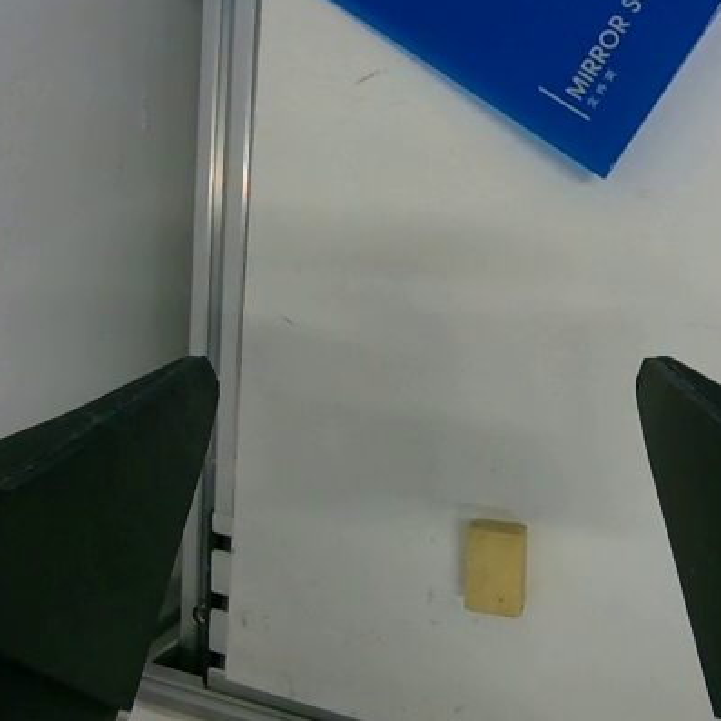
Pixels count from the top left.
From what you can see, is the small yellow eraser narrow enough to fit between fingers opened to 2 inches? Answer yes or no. Yes
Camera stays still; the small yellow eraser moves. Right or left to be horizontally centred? Left
